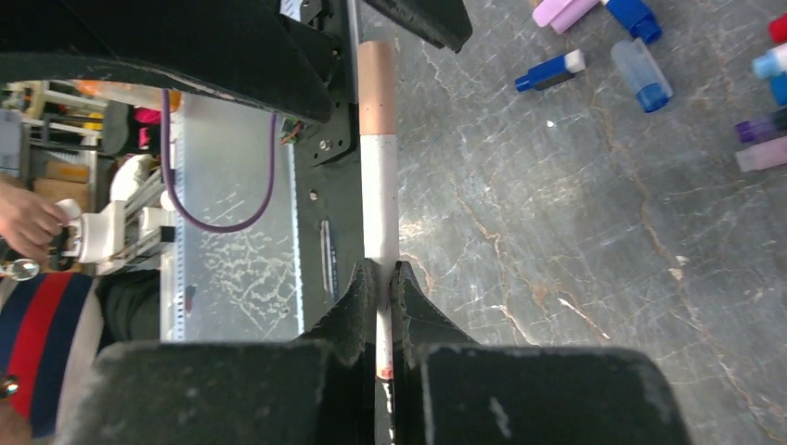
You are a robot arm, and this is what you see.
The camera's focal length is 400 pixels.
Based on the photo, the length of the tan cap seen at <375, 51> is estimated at 1.2 inches.
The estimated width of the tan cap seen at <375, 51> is 0.5 inches.
